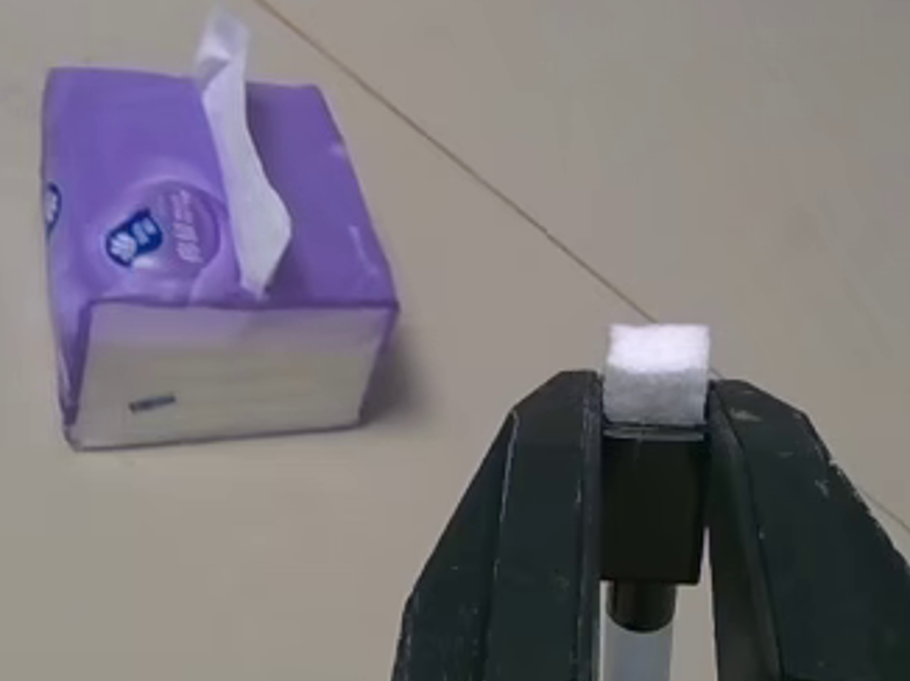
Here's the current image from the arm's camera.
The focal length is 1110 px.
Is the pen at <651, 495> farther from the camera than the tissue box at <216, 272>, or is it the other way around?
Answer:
tissue box
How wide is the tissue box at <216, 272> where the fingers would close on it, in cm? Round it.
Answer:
10
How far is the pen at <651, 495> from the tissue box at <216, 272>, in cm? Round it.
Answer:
23
